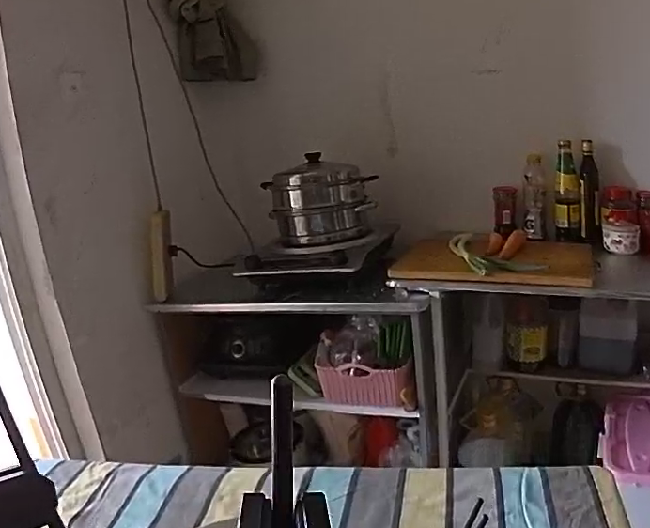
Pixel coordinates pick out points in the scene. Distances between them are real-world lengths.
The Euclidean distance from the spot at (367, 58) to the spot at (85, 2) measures 2.6 feet.
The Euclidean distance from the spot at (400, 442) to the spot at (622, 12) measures 4.3 feet.
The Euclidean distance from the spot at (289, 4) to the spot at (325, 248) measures 2.6 feet.
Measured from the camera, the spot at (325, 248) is 4.5 feet away.
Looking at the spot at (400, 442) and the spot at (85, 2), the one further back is the spot at (400, 442).
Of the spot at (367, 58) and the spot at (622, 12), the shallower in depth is the spot at (622, 12).
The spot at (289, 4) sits 5.3 feet from the camera.
